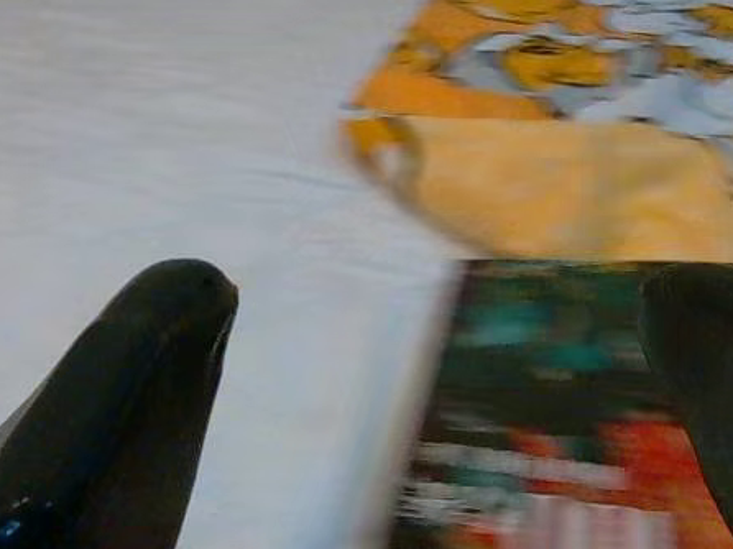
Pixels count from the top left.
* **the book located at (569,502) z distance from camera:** 8 inches.
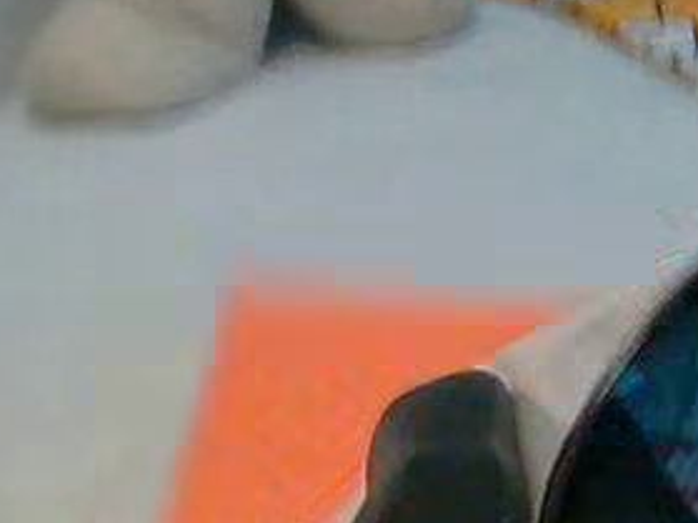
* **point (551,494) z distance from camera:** 3 inches.
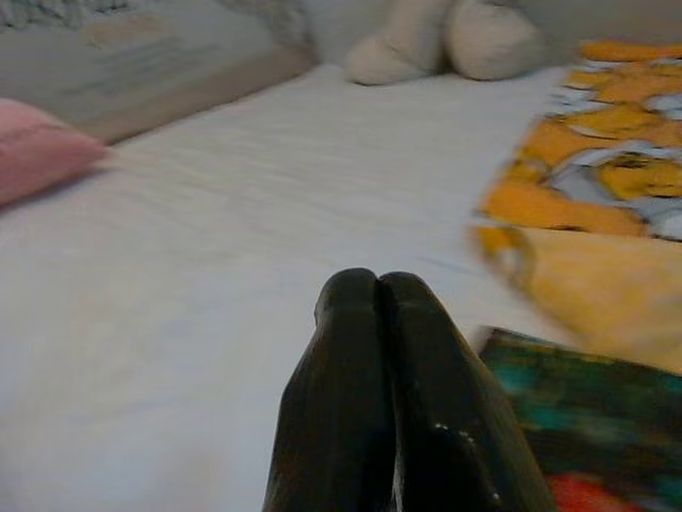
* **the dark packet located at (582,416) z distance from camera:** 10 inches.
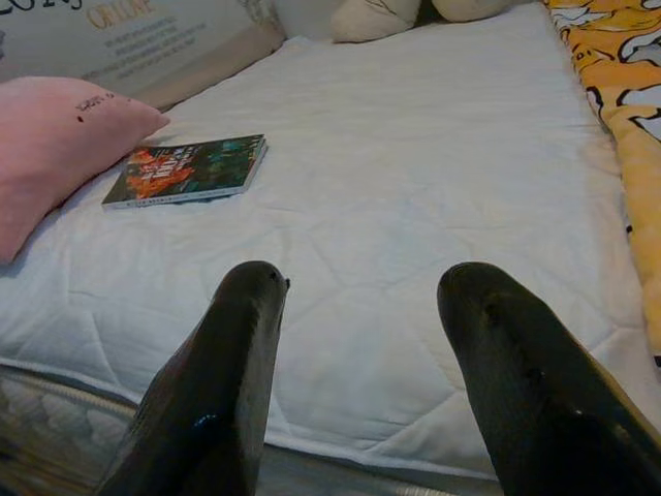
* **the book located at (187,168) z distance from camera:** 22 inches.
